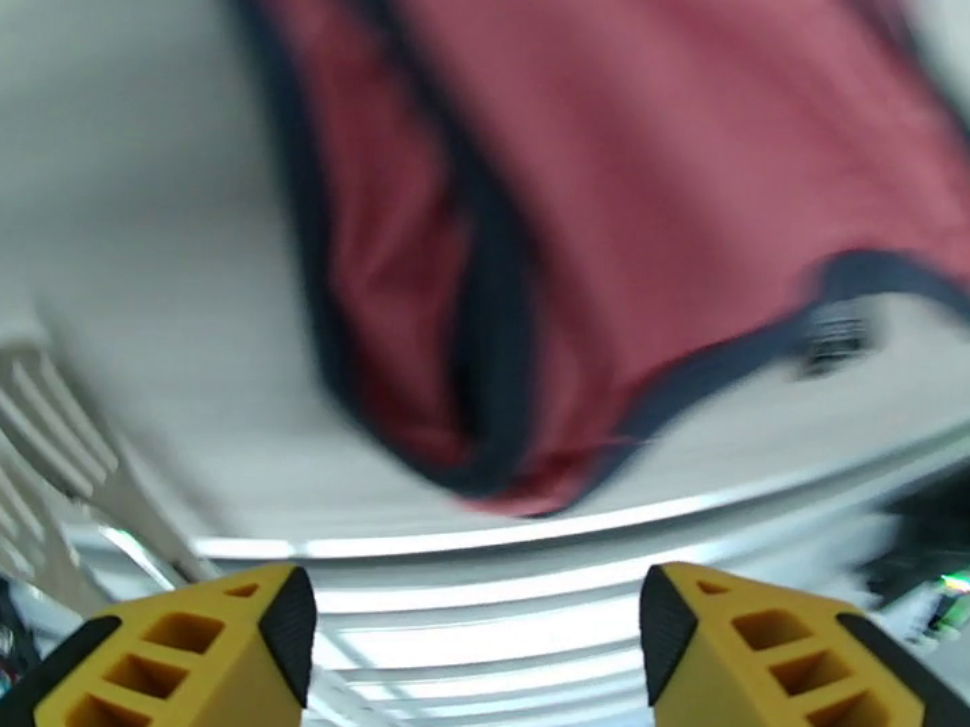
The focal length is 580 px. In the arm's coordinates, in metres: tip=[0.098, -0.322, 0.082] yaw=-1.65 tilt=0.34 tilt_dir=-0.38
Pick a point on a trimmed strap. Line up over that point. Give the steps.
Trimmed strap: pixel (482, 332)
Where the gripper would land: (437, 460)
Gap right in the picture ~ 0.012 m
Gap up in the picture ~ 0.037 m
Picture right, in the arm's axes = (cos(yaw), sin(yaw)) = (cos(-1.65), sin(-1.65)) = (-0.079, -0.997)
Picture up, in the arm's axes = (-sin(yaw), cos(yaw)) = (0.997, -0.079)
Move = gap right * picture right + gap up * picture up = 0.012 * (-0.079, -0.997) + 0.037 * (0.997, -0.079) = (0.036, -0.015) m
New position = tip + move = (0.098, -0.322) + (0.036, -0.015) = (0.134, -0.337) m
Length of the move = sqrt(0.036**2 + (-0.015)**2) = 0.039 m
Lined up already (within 0.02 m)? 0.039 >= 0.02, so no
